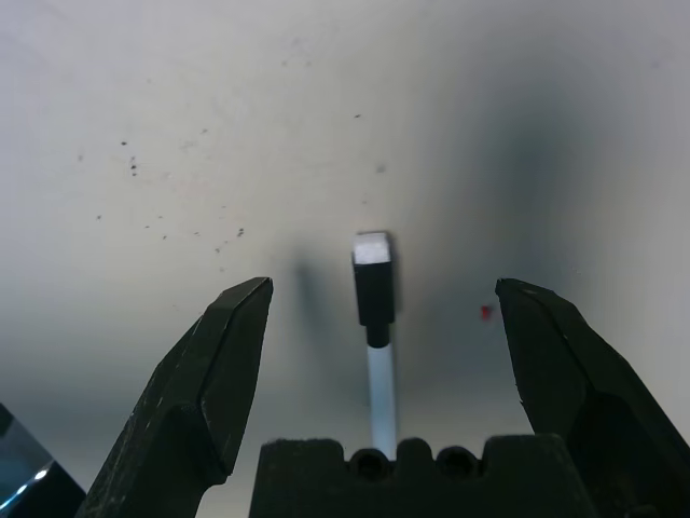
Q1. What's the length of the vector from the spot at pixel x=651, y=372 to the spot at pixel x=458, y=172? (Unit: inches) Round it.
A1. 4 inches

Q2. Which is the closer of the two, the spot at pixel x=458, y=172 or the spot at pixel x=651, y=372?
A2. the spot at pixel x=458, y=172

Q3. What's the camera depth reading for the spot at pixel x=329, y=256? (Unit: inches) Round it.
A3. 5 inches

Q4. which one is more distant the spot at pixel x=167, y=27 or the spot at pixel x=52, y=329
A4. the spot at pixel x=52, y=329

